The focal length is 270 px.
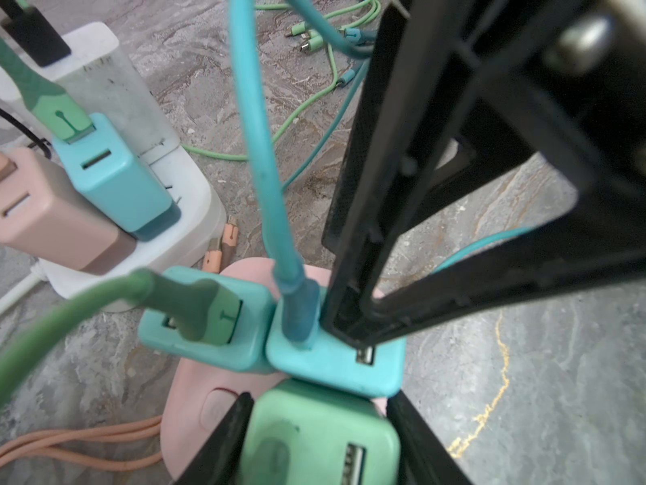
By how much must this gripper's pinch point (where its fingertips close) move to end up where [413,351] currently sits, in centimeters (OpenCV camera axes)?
(5.2, 0.4, 5.8)

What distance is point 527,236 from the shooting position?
5.9 cm

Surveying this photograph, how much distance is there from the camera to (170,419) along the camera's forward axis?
0.375 feet

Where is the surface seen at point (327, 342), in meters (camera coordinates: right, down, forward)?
(0.001, 0.027, 0.078)

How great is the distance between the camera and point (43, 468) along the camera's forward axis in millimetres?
134

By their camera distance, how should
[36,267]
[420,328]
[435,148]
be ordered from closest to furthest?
[435,148], [420,328], [36,267]

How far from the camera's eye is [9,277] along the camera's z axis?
17.7cm

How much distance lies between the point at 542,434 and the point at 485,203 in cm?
12.5

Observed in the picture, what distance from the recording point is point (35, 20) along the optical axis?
4.57 inches

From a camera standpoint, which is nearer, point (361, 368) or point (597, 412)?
point (361, 368)

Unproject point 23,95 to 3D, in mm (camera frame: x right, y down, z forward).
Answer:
(-112, -52, 102)

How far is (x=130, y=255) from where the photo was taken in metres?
0.14

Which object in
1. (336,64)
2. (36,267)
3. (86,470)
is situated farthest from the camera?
(336,64)

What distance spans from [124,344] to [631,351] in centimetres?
28.4

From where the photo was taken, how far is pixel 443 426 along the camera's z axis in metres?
0.14

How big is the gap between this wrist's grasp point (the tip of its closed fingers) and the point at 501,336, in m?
0.12

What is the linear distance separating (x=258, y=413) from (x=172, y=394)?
0.07 meters

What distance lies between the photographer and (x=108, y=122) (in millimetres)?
125

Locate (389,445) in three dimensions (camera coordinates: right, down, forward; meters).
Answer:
(0.017, 0.048, 0.068)

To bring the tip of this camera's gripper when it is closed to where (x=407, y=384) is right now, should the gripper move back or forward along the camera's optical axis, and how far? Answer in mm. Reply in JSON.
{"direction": "forward", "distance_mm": 51}

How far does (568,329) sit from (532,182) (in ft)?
0.31

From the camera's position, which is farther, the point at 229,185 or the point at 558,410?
the point at 229,185

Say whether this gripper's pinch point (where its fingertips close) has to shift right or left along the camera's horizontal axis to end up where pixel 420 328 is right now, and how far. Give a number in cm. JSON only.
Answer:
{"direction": "right", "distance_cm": 2.6}

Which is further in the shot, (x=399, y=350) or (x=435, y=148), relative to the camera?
(x=399, y=350)

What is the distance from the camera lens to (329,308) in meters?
0.07

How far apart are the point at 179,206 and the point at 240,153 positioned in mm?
74

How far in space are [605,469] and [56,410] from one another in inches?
11.00
